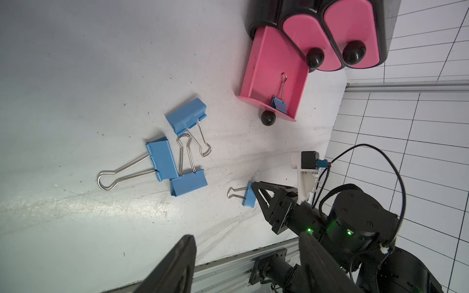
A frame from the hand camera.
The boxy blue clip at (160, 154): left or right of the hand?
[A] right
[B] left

B

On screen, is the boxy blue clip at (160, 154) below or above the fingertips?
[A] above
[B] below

A

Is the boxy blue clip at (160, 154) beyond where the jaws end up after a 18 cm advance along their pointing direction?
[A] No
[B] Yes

A

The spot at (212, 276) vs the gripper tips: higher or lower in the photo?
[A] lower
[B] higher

A

